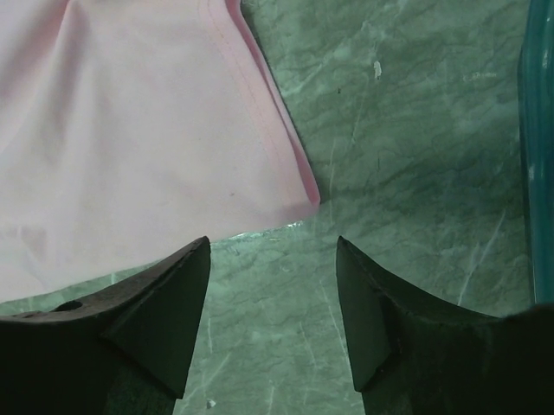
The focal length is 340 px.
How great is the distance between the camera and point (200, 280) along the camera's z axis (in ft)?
0.430

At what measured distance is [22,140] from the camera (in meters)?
0.224

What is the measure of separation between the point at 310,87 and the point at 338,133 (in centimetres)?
2.8

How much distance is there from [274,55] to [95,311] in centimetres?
15.1

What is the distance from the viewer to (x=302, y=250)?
0.208 m

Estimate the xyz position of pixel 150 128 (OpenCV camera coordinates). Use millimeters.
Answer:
(-80, -47, 204)

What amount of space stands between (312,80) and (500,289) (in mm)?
157

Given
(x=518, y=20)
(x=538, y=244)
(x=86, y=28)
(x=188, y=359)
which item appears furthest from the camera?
(x=86, y=28)

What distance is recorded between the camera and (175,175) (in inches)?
8.28

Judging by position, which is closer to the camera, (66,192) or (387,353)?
(387,353)

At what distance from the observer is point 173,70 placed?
19.1cm

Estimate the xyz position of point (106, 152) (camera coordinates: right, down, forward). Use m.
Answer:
(-0.113, -0.034, 0.215)

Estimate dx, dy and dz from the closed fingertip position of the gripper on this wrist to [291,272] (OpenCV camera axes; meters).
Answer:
(0.010, 0.024, 0.066)

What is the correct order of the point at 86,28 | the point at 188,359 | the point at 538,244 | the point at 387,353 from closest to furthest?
the point at 387,353
the point at 188,359
the point at 538,244
the point at 86,28

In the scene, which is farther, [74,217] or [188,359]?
[74,217]

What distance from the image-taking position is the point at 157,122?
0.202 meters

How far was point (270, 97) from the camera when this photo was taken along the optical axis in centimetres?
18.4

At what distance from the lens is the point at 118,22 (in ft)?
0.617

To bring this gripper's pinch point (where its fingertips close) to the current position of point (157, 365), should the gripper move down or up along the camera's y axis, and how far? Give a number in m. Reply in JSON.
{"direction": "down", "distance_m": 0.024}

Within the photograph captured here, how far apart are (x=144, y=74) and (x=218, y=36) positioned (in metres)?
0.050

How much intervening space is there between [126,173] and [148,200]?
22 mm

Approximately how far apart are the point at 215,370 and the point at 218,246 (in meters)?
0.103

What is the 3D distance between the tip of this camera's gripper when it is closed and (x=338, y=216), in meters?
0.062

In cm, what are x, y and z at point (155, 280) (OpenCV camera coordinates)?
(-3.6, 2.1, 9.6)

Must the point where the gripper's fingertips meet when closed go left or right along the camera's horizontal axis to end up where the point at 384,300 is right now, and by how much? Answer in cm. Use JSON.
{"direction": "right", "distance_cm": 3.0}

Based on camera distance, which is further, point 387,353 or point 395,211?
point 395,211

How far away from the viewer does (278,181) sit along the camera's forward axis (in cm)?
19.8
